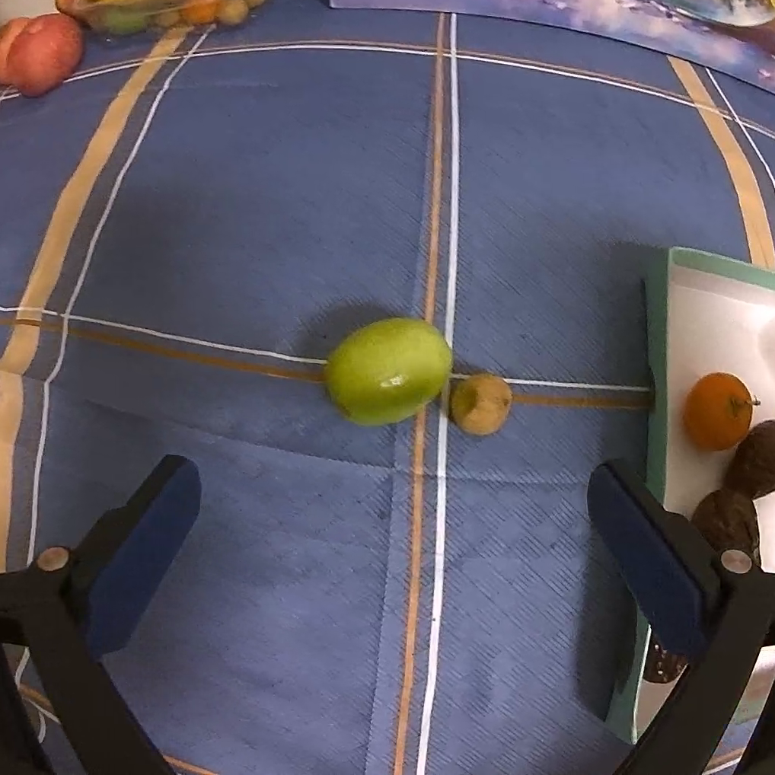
If the camera photo were rotated 180 degrees, which side of the dark fruit located at column 764, row 464 would the green fruit located at column 392, row 365 appear on: left or right? Right.
If the green fruit located at column 392, row 365 were turned to face the dark fruit located at column 764, row 464, would it be facing to the left or right in the photo? Right.
